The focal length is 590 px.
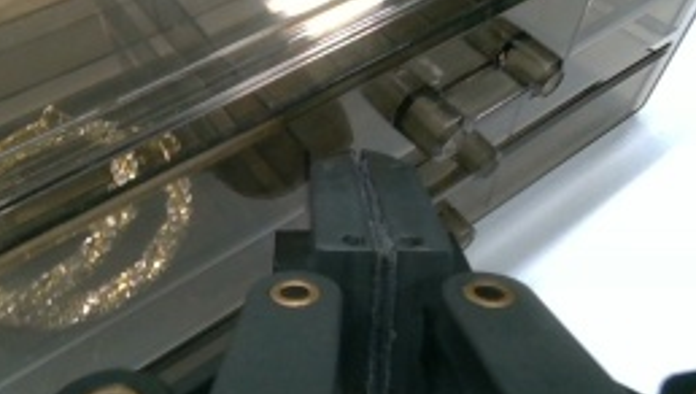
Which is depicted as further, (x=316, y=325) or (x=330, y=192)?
(x=330, y=192)

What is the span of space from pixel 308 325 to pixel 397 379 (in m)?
0.023

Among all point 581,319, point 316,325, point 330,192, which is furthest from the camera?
point 581,319

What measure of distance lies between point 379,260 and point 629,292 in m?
0.136

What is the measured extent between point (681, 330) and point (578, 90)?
7.6 cm

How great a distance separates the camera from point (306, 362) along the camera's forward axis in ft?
0.202

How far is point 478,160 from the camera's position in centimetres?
15.2

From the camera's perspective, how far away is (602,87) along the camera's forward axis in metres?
0.190

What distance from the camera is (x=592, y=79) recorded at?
17.9 cm

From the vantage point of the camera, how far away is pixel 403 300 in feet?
0.266

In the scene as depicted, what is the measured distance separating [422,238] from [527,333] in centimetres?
2.0

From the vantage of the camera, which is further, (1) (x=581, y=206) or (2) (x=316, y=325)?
(1) (x=581, y=206)

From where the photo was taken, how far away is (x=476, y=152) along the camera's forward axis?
0.149 metres

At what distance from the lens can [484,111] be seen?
0.465ft

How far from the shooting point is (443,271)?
81 mm

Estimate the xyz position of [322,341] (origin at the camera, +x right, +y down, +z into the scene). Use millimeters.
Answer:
(-3, 16, 65)

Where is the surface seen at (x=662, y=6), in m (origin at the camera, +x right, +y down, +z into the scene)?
(0.090, -0.055, 0.174)
